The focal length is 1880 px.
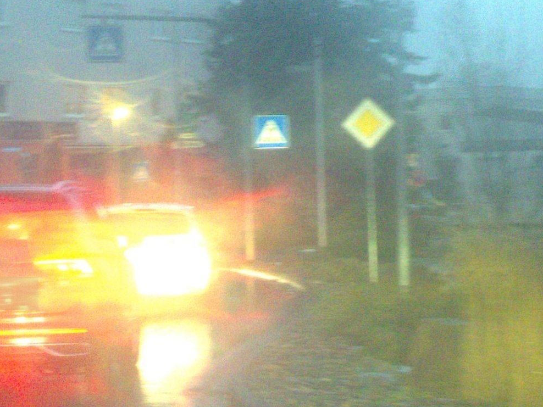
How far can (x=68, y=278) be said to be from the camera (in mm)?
13191

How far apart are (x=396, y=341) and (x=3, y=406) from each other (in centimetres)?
425

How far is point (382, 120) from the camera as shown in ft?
95.6

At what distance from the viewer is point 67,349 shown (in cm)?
1317

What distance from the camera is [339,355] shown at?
1617cm

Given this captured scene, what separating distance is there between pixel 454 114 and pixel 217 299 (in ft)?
21.3

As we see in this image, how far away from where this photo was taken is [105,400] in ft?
43.5

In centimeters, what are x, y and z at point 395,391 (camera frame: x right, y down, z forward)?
(82, 124, 1245)

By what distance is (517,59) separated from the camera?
28.1 m

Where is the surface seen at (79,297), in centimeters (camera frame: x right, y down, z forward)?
(-135, 66, 1325)

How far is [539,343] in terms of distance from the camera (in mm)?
12625

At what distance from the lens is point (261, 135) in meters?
43.0

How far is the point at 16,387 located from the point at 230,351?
37.5ft

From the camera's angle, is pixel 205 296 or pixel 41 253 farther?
pixel 205 296

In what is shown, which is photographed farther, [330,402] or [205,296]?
[205,296]

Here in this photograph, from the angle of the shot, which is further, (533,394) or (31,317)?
(31,317)

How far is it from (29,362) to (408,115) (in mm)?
16610

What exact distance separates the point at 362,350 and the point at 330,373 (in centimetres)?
238

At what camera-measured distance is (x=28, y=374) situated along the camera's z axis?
13.2 metres

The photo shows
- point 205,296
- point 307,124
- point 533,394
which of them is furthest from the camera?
point 307,124

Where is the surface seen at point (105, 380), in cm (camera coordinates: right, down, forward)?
(-117, 125, 1330)

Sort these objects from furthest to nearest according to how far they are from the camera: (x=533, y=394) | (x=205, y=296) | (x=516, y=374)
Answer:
(x=205, y=296), (x=516, y=374), (x=533, y=394)

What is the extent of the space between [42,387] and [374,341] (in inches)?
194
